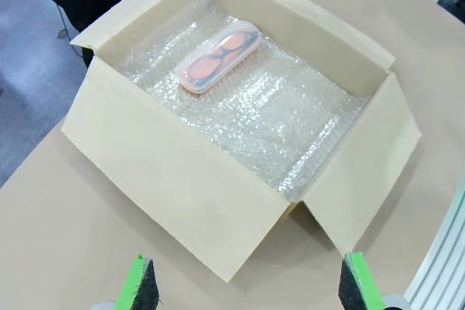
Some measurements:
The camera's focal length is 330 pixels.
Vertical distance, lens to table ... 45 cm.
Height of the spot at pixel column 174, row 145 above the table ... 8 cm.
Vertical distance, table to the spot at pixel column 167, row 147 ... 8 cm.
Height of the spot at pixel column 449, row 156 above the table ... 0 cm.
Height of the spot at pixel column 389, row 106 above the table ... 9 cm.
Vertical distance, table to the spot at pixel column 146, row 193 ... 4 cm.
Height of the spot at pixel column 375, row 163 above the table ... 7 cm.
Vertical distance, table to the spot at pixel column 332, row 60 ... 5 cm.
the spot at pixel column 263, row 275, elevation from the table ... 0 cm.
